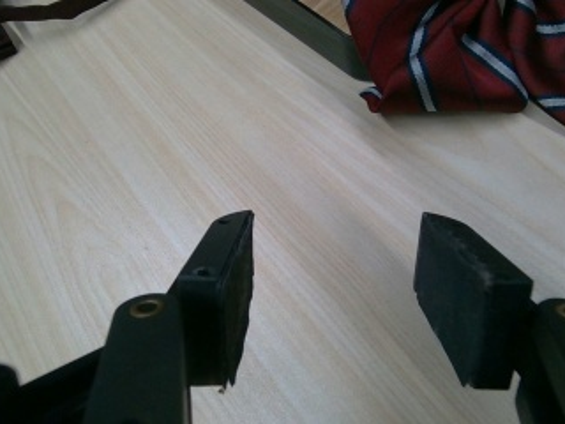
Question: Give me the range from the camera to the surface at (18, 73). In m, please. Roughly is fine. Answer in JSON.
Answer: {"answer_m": 0.26}

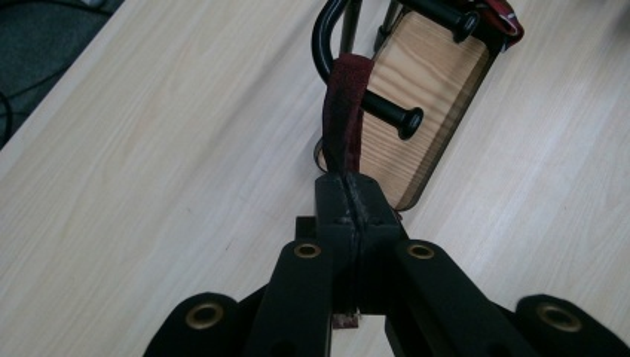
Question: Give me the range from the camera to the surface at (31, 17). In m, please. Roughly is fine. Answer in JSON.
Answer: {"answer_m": 1.22}

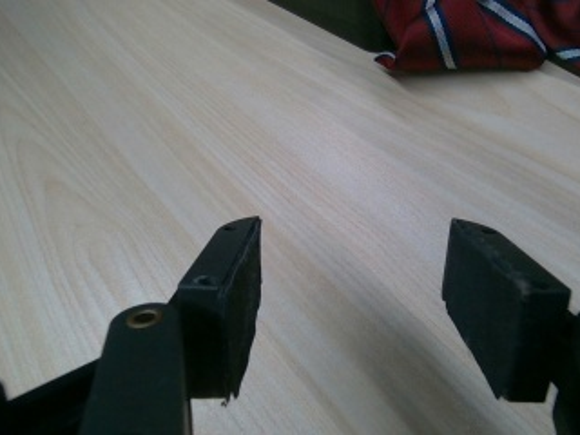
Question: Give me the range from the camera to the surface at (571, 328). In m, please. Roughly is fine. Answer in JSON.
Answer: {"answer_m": 0.06}

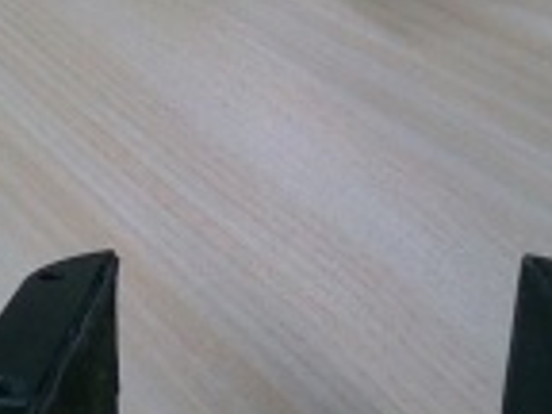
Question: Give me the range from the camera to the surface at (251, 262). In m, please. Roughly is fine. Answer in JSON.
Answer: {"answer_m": 0.16}

